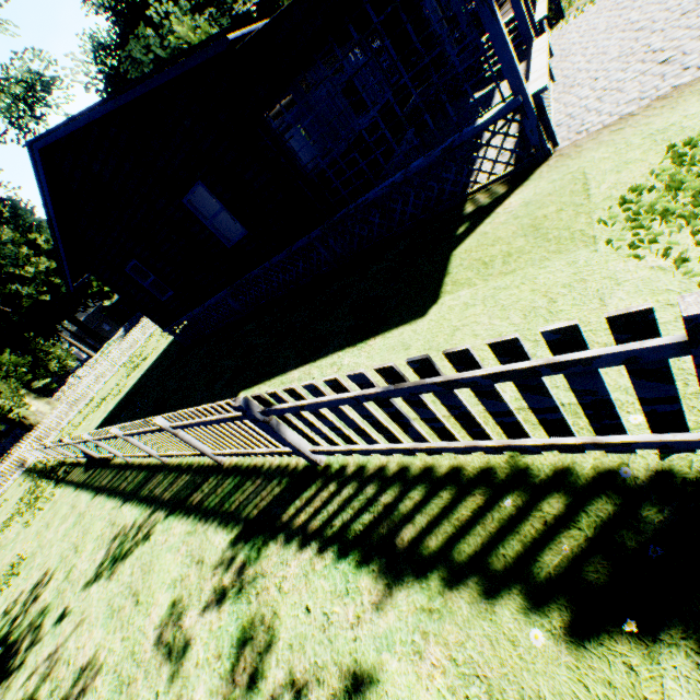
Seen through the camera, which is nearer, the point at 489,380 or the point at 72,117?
the point at 489,380

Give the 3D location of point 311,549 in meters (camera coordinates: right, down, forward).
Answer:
(-0.39, 1.98, 3.48)

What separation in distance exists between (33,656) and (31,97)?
3680 cm

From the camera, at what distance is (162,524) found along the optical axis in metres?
5.79

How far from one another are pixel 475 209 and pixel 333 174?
3.35m

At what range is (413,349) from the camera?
15.1 ft

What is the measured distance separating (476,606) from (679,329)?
8.21 ft

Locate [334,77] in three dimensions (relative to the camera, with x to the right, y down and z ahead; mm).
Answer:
(-447, -7693, 9867)

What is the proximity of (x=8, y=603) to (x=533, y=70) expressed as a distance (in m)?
15.5

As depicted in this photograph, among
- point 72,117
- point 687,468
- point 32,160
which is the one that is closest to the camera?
point 687,468

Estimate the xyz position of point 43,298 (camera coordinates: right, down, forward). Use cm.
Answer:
(-4218, -714, 4812)

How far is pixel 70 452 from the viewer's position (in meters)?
12.8

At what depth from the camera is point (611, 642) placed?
182 cm

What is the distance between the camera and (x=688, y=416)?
2256mm

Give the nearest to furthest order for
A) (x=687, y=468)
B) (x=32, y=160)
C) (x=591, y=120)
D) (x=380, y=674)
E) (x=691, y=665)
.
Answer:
1. (x=691, y=665)
2. (x=687, y=468)
3. (x=380, y=674)
4. (x=591, y=120)
5. (x=32, y=160)

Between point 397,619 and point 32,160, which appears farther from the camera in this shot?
point 32,160

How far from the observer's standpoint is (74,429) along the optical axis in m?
19.8

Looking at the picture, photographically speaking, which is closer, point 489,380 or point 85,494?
point 489,380

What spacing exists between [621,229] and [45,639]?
33.0 feet

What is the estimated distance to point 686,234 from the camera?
3.16 m

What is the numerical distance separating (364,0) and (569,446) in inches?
257

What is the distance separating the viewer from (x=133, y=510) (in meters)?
6.94

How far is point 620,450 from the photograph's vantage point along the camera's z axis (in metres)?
2.20
